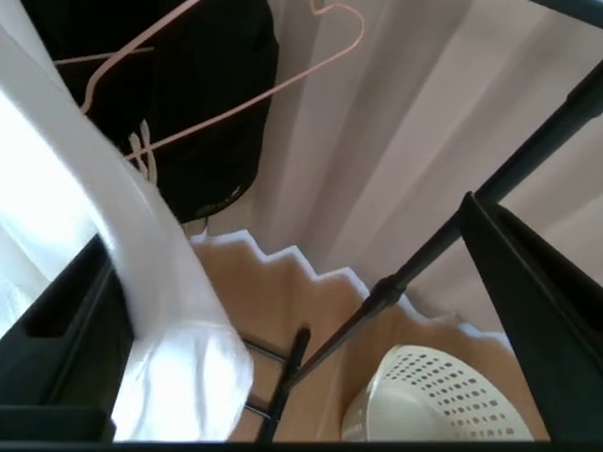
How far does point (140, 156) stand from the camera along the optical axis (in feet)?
1.54

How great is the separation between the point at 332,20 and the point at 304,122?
9.03 inches

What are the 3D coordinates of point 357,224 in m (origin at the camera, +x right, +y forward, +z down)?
(0.148, 1.107, -0.006)

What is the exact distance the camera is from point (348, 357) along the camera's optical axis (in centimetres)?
127.5

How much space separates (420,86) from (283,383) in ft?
2.89

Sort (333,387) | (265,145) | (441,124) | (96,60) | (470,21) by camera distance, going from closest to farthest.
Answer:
(96,60) → (470,21) → (441,124) → (265,145) → (333,387)

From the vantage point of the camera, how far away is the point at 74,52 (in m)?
0.39

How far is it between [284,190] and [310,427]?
670mm

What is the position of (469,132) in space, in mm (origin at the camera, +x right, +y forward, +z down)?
(326, 813, -183)

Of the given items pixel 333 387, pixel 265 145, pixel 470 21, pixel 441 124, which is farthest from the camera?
pixel 333 387

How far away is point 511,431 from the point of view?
3.263 feet

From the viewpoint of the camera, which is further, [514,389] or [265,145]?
[514,389]

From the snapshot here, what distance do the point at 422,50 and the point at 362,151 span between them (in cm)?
26.3

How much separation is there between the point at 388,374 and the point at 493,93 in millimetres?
762

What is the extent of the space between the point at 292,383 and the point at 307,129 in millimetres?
644

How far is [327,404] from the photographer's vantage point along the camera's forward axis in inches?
46.78

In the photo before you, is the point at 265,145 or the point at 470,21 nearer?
the point at 470,21

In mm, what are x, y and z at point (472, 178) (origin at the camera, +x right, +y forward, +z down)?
(358, 875, -99)

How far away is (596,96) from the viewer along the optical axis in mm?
256

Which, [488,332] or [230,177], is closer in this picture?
[230,177]

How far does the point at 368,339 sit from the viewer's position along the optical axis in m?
1.32

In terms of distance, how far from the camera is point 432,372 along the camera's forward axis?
1.09 meters

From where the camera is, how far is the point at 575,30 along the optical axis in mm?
606
